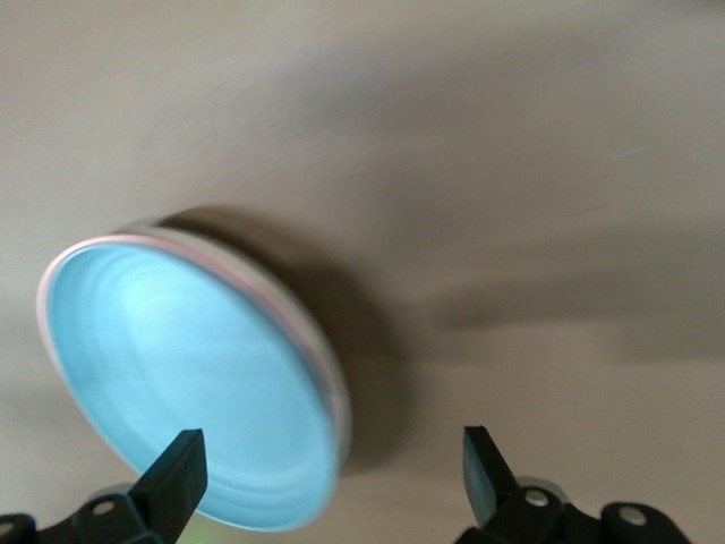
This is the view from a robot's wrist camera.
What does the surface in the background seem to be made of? I can't tell for sure; it just looks smooth, plain and beige.
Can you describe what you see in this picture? A round, light blue dish with a pale pinkish rim is tilted up off a plain beige surface, with two black gripper fingers at the bottom of the view.
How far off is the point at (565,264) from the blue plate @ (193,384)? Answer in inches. 8.7
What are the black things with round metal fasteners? My gripper's fingers
